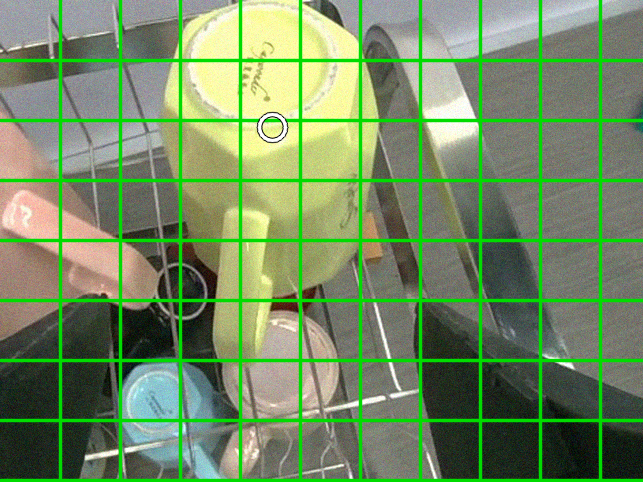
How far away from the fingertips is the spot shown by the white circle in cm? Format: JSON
{"answer_cm": 5.4}
